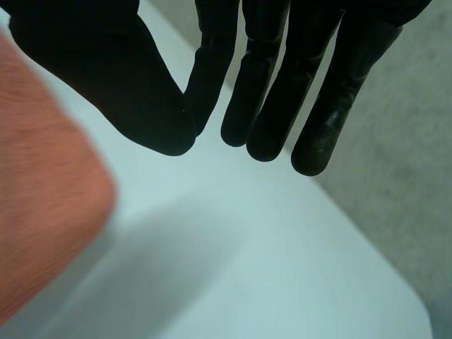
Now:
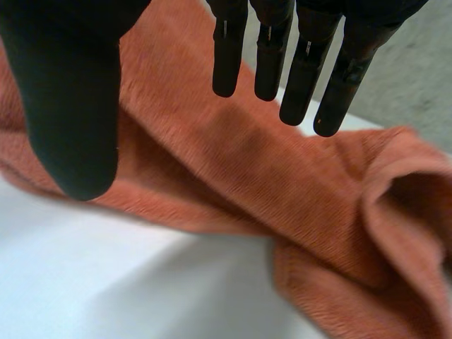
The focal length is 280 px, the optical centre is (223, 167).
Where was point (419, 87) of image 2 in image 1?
hidden
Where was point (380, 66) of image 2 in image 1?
hidden
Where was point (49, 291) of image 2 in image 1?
out of view
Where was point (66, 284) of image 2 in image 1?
out of view
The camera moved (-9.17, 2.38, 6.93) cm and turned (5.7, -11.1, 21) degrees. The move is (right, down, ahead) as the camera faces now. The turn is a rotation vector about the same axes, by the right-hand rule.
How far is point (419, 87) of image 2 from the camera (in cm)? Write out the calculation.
Match in image 1: hidden, so can't triangulate
Depth by eye ≈ 56.3 cm
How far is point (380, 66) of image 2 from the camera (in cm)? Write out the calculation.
Match in image 1: hidden, so can't triangulate
Depth by eye ≈ 59.1 cm
